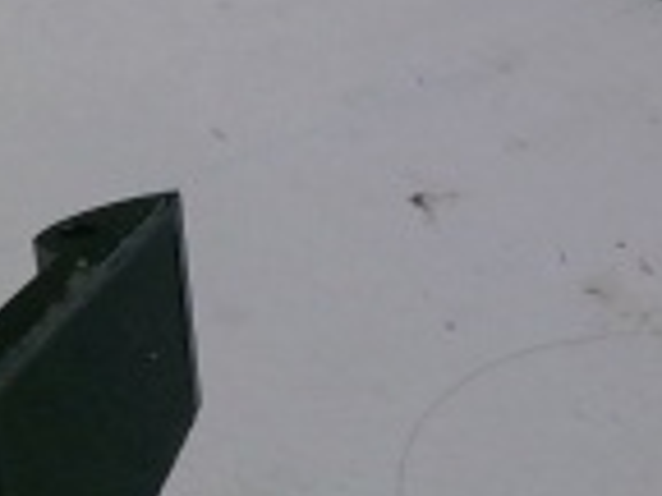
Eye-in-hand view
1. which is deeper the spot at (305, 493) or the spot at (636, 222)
the spot at (636, 222)
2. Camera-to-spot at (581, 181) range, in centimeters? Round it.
about 26 centimeters
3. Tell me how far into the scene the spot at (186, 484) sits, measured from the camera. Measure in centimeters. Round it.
about 19 centimeters
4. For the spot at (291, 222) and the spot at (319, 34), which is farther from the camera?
the spot at (319, 34)
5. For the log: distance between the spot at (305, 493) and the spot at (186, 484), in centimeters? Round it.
about 2 centimeters
